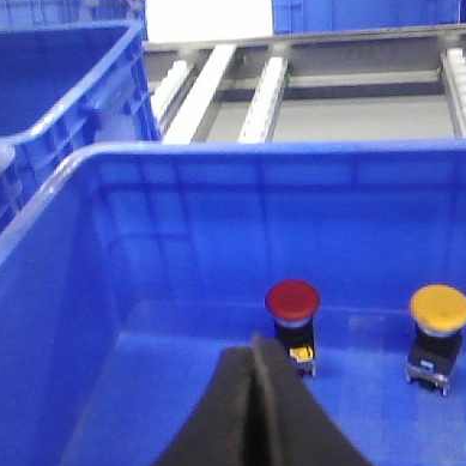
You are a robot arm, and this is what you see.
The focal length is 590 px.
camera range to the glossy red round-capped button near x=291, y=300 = 42 centimeters
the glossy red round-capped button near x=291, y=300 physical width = 4 centimeters
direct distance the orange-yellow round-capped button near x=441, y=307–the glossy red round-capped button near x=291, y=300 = 10 centimeters
